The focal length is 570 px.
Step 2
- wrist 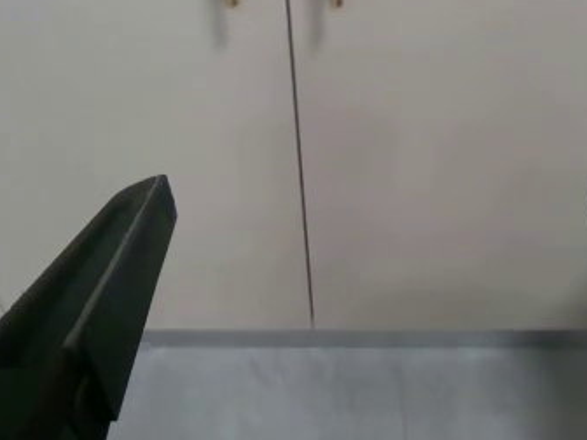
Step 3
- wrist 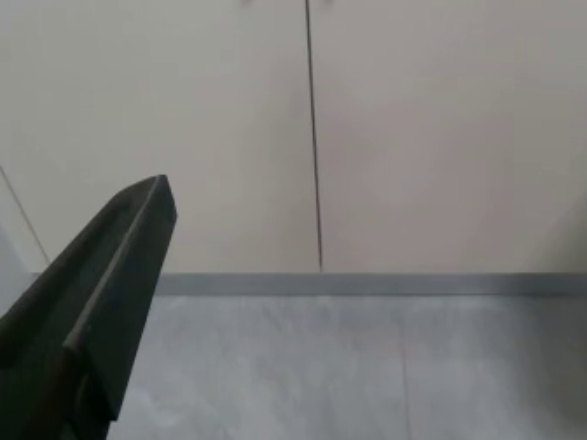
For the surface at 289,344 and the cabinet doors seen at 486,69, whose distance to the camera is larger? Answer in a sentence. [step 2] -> The surface at 289,344 is the more distant one.
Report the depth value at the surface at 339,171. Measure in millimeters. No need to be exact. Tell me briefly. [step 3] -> Depth: 722 mm.
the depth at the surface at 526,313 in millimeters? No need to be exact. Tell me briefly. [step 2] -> Looks like 725 mm.
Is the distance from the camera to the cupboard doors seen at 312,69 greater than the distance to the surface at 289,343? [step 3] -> no
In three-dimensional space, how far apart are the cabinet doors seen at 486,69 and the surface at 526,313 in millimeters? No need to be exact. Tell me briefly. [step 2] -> About 380 mm apart.
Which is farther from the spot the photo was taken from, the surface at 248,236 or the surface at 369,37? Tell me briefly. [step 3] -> The surface at 248,236.
